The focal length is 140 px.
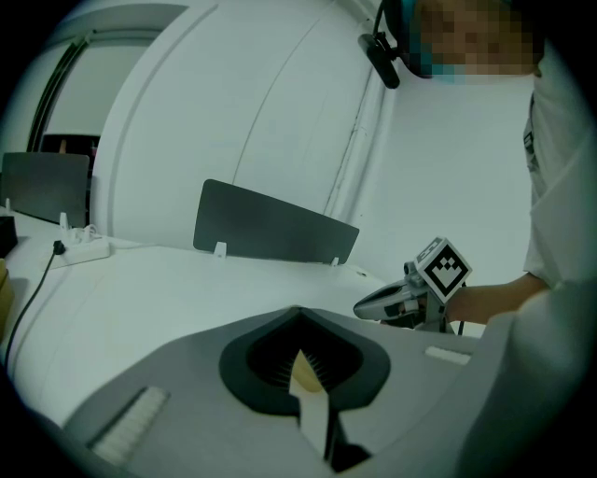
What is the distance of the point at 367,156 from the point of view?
820 millimetres

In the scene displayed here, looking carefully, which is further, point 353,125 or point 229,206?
point 353,125

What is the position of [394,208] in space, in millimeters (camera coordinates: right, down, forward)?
(619, -192, 804)

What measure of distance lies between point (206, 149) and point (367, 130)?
33.09 inches

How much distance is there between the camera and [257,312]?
0.299m

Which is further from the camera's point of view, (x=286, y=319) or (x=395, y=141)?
(x=395, y=141)

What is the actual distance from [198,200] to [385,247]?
1.035 metres

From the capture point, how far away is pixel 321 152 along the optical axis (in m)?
0.659

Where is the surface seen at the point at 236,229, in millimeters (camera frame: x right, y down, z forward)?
(-215, -31, 461)

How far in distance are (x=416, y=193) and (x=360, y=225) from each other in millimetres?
424

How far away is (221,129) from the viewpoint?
40.7 cm

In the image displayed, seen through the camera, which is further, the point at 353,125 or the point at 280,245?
the point at 353,125

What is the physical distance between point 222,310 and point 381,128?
1.294 metres

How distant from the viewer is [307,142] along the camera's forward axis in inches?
23.73

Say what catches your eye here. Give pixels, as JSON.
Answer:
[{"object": "container", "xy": [303, 374]}]

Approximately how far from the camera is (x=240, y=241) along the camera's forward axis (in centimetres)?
48.3

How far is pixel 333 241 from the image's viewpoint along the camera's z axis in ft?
2.390

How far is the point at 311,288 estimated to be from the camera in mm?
482
